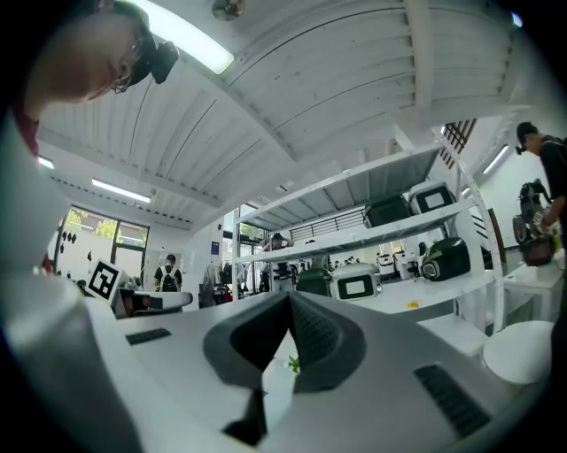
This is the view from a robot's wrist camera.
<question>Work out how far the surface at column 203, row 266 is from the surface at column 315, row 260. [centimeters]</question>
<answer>342.8 centimeters.</answer>
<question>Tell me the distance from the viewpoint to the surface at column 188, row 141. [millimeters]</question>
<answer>1376 millimeters.</answer>
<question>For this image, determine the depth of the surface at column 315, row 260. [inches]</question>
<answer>111.4 inches.</answer>
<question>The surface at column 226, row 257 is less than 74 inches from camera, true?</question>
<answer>No.</answer>
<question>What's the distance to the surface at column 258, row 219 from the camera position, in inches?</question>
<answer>57.6 inches.</answer>
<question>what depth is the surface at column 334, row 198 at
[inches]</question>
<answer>45.7 inches.</answer>
